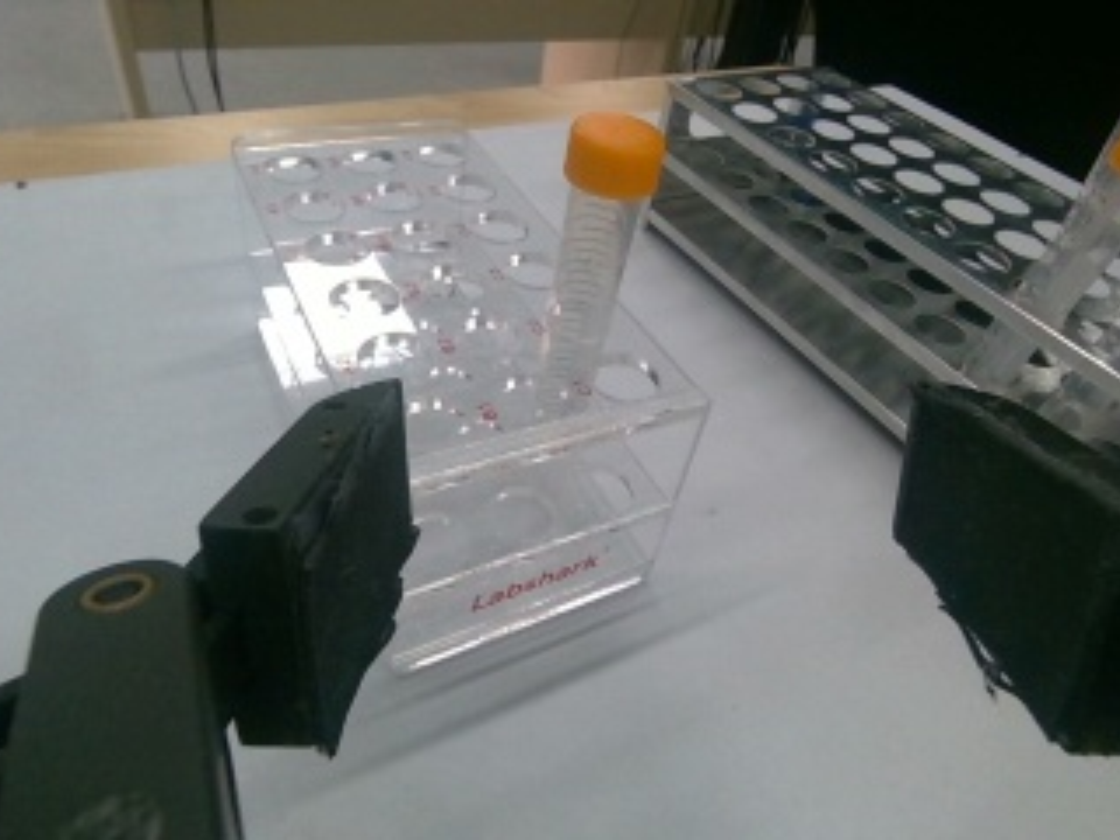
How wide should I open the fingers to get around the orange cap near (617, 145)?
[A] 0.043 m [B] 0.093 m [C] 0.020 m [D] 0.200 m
C
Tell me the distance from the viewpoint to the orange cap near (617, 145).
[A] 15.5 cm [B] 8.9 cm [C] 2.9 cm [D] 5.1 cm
A
